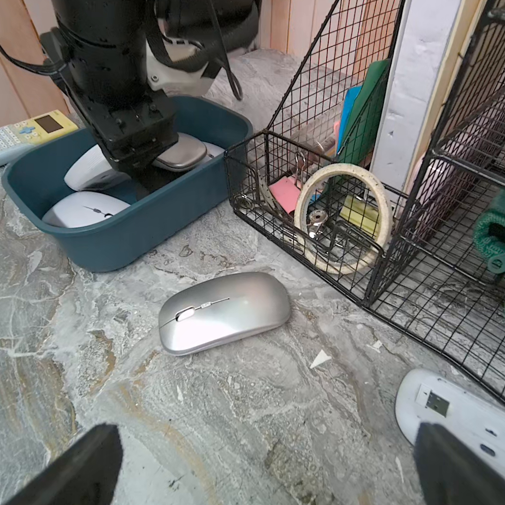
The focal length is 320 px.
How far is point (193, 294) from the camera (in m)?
0.28
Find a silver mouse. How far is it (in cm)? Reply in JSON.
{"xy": [224, 311], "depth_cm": 26.5}
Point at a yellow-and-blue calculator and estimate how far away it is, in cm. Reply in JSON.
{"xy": [5, 141], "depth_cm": 45.8}
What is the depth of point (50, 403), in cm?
24.4
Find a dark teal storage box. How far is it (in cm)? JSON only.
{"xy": [105, 241], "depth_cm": 29.1}
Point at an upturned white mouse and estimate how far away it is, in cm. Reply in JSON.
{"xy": [497, 441], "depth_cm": 20.1}
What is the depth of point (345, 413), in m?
0.24
